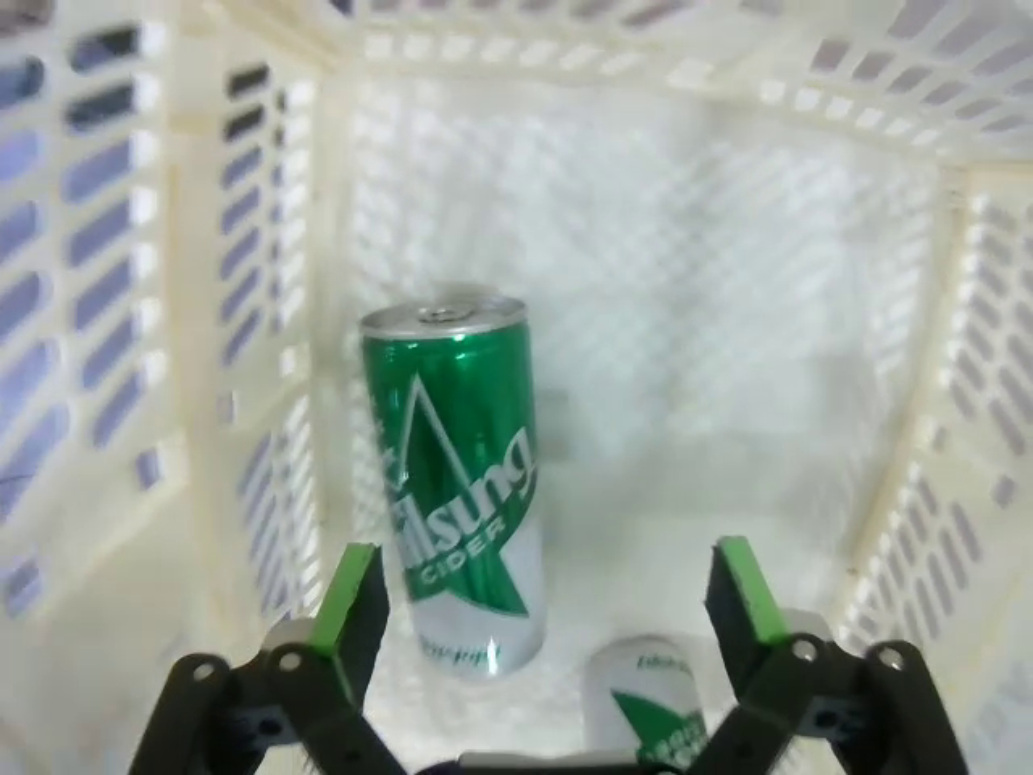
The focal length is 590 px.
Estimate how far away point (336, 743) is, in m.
0.075
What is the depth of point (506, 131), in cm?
17.7
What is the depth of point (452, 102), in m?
0.175
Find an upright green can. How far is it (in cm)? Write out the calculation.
Location: (459, 486)
Endpoints: (386, 487), (536, 475)
Apparent span = sqrt((536 - 386)^2 + (487 - 475)^2) = 150 px
True span ≈ 4.6 cm
Distance = focal length * true span / apparent span = 590 * 4.6 / 150 = 18.1 cm
